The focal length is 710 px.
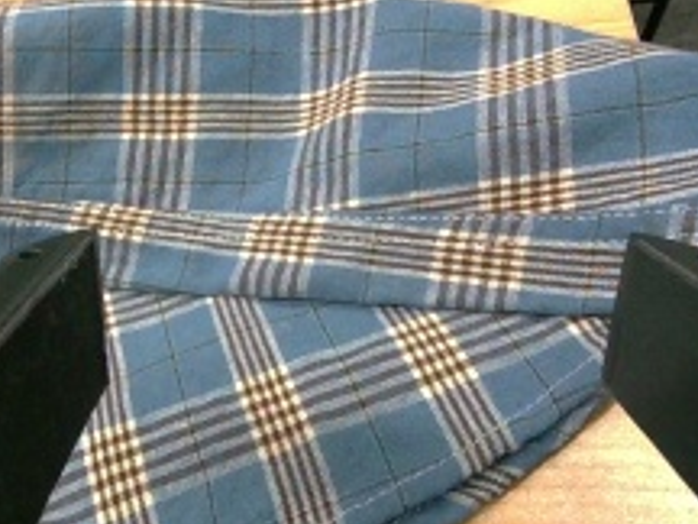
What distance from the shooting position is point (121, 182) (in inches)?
6.91

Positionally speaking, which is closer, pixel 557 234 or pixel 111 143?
pixel 557 234

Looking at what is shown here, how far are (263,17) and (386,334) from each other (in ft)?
0.292

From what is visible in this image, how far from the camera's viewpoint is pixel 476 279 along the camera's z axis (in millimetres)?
153

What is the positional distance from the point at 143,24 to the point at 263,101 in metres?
0.036

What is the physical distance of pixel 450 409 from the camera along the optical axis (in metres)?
0.137

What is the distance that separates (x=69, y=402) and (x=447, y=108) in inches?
4.36

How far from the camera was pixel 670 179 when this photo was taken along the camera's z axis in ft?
0.476

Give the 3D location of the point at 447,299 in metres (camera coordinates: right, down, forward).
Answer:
(0.021, 0.008, 0.154)

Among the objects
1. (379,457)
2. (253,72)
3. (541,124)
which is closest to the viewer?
(379,457)

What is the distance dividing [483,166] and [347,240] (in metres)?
0.034

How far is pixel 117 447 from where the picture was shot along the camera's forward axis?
0.139 m

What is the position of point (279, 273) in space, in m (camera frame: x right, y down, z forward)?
(-0.016, 0.003, 0.160)

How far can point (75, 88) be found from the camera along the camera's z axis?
0.171 m

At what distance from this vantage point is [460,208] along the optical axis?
0.161 meters

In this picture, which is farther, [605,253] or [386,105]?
[386,105]

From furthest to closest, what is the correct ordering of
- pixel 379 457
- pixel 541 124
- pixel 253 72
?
pixel 253 72 → pixel 541 124 → pixel 379 457

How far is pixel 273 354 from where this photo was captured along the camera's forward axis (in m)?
0.148

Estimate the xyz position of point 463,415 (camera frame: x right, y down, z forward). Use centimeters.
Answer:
(2.1, 2.9, 13.7)

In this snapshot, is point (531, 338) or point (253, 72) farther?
point (253, 72)

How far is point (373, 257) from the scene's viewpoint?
15.7cm

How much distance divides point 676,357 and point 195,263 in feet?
0.361
